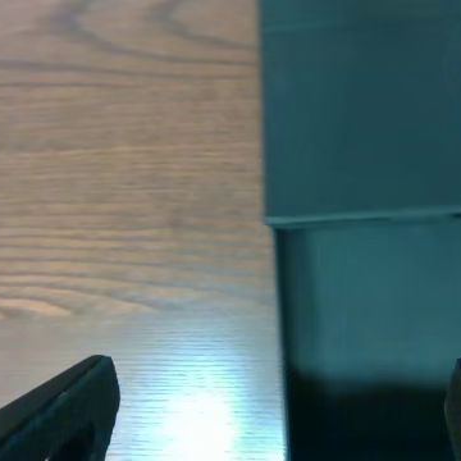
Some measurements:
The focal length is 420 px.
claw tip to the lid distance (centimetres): 23.0
